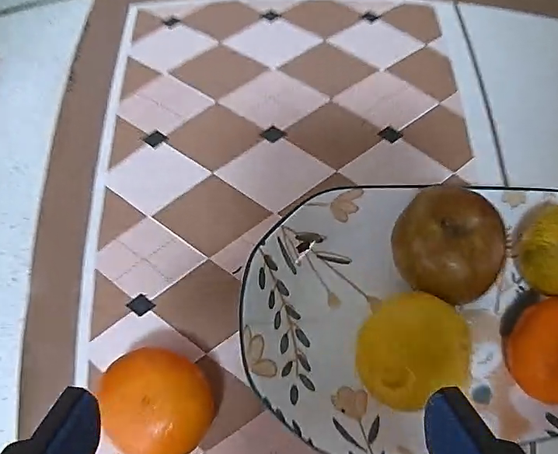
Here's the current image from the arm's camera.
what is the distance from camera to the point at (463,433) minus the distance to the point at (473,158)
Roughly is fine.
I'd say -23 centimeters.
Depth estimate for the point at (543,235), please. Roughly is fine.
Somewhere near 25 centimeters.
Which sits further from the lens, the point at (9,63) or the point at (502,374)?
The point at (9,63) is farther.
